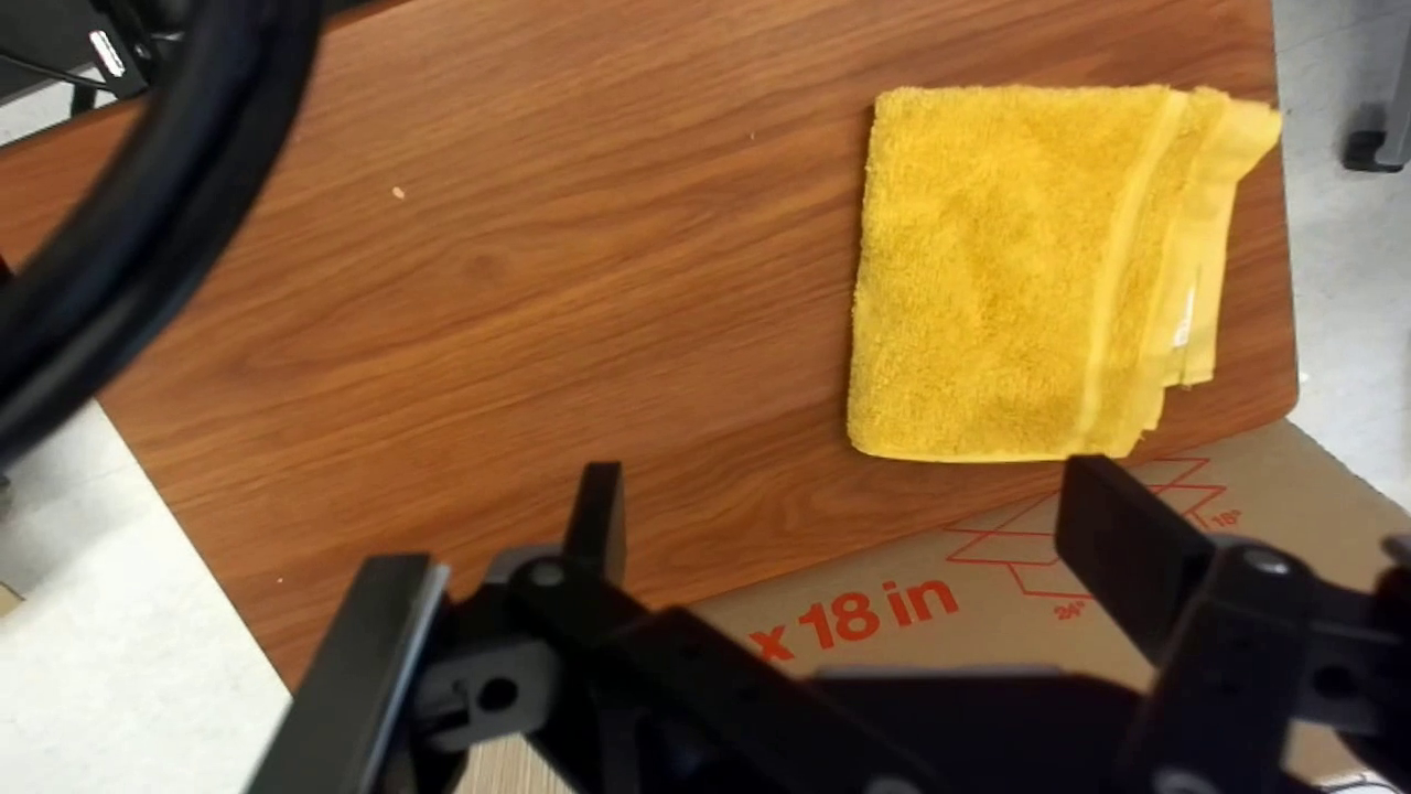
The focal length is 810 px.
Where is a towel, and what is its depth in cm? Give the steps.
Pixel: (1051, 196)
Edge pixels: (1052, 458), (1073, 89)
Size in pixels = √((1073 − 1052)² + (458 − 89)²) = 370 px
Physical size ≈ 18.7 cm
Distance = focal length × physical size / size in pixels = 810 × 18.7 / 370 = 40.9 cm
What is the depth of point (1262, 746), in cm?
7.4
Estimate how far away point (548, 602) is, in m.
0.11
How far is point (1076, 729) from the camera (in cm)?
8.7
